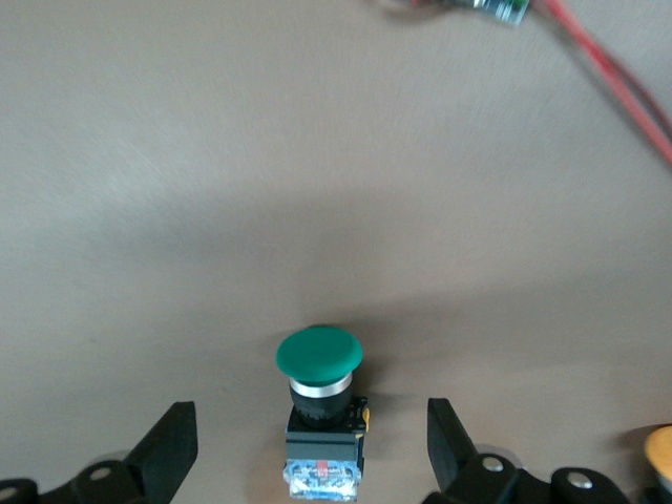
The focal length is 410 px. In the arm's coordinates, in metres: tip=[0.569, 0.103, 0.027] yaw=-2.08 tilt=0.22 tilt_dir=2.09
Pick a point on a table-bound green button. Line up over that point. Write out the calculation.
Table-bound green button: at (319, 358)
Where the gripper would land: (317, 396)
Error right in the image: about 0.001 m
Error up in the image: about 0.014 m
Image right, in the arm's axes = (cos(yaw), sin(yaw)) = (cos(-2.08), sin(-2.08)) = (-0.487, -0.873)
Image up, in the arm's axes = (-sin(yaw), cos(yaw)) = (0.873, -0.487)
Move = error right * image right + error up * image up = 0.001 * (-0.487, -0.873) + 0.014 * (0.873, -0.487) = (0.012, -0.008) m
New position = tip + move = (0.569, 0.103) + (0.012, -0.008) = (0.581, 0.095) m
Distance to move = sqrt(0.012^2 + (-0.008)^2) = 0.014 m
Lined up before the move (within 0.02 m)? 0.014 < 0.02, so yes
